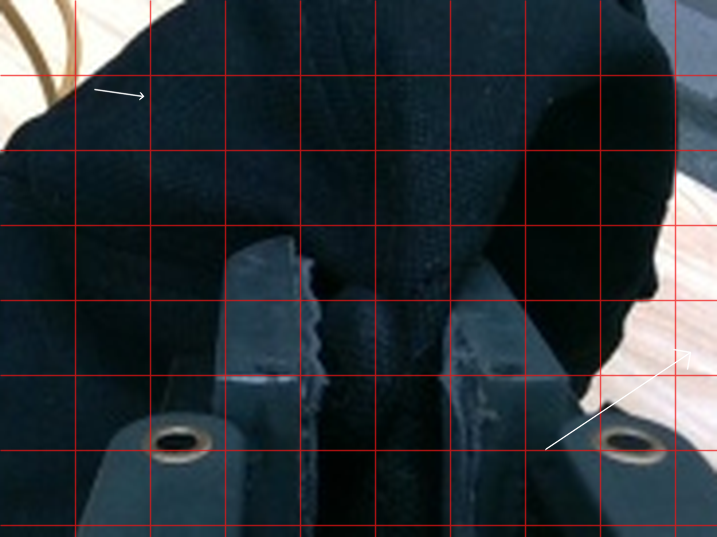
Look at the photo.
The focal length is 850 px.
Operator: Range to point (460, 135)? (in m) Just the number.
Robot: 0.096
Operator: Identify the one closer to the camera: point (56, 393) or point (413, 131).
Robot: point (413, 131)
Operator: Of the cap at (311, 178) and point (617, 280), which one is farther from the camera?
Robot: point (617, 280)
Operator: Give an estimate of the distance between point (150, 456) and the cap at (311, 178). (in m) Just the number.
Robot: 0.050
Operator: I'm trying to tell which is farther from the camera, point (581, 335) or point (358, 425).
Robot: point (581, 335)
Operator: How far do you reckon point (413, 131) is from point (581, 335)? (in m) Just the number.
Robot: 0.099
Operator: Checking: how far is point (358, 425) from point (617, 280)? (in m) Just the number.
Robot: 0.101
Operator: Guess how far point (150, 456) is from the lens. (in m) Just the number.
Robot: 0.068
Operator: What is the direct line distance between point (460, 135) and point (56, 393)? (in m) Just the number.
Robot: 0.077
